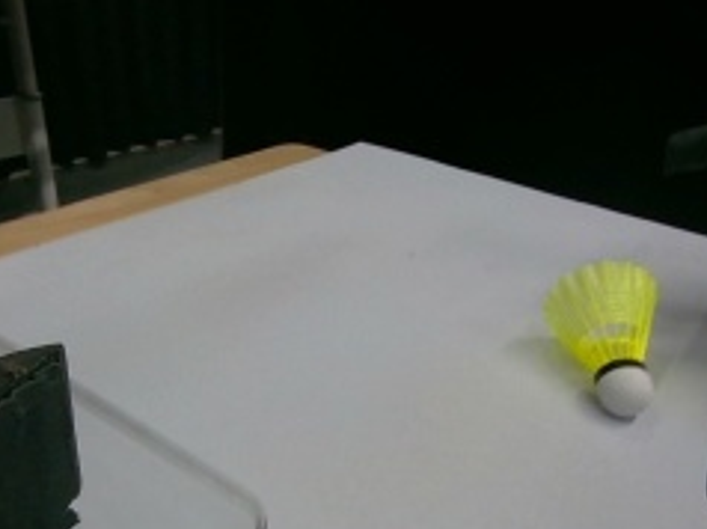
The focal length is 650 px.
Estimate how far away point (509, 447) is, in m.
0.31
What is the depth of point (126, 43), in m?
1.94
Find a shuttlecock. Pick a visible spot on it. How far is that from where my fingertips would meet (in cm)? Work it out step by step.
Where the fingertips would meet: pixel (390, 359), depth ≈ 11.2 cm
Shuttlecock: pixel (601, 298), depth ≈ 35.1 cm
Ahead = object depth − fingertip depth = 35.1 − 11.2 = 23.9 cm
Right of the fingertips ≈ 13.7 cm
Down from the fingertips ≈ -2.9 cm
Straight-line distance = √(ahead² + right² + down²) = √(23.9² + 13.7² + (-2.9)²) = 27.7 cm
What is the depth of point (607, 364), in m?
0.34
